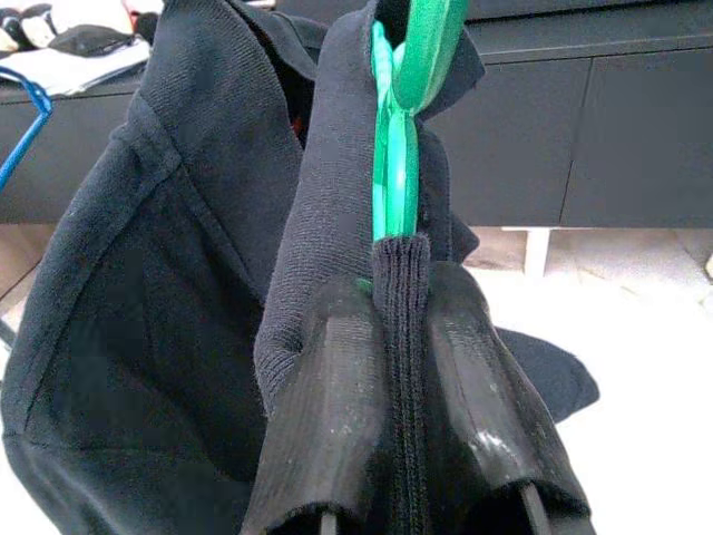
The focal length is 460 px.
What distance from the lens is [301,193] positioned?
12.4cm

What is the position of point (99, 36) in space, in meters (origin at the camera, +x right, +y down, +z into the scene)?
(-0.537, -0.473, 0.939)

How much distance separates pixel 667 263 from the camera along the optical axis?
108.5 cm

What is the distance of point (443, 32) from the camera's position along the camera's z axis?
0.075m

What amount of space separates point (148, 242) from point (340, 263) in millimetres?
102

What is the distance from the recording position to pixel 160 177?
0.561 feet

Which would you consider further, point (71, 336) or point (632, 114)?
point (632, 114)

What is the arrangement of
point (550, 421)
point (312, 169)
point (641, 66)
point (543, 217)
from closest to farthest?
1. point (550, 421)
2. point (312, 169)
3. point (641, 66)
4. point (543, 217)

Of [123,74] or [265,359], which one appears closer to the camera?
[265,359]

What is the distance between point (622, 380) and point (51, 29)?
156.1 cm

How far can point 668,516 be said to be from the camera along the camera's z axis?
0.706 metres

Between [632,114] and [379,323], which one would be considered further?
[632,114]

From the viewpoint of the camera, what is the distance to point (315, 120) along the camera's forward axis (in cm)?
14.4

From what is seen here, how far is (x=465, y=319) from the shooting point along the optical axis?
7.1cm

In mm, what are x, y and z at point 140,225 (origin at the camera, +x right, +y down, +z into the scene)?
(-82, -15, 170)

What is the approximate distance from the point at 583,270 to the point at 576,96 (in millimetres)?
523

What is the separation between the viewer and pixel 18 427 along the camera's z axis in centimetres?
15.6

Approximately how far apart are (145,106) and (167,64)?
0.057 ft

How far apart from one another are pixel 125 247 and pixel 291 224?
0.084 meters

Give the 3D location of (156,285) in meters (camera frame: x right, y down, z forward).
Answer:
(-0.079, 0.008, 0.176)

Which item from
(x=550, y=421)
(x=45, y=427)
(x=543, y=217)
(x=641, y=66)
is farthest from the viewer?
(x=543, y=217)

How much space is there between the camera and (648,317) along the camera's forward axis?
98.1cm

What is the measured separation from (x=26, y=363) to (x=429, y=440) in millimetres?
151
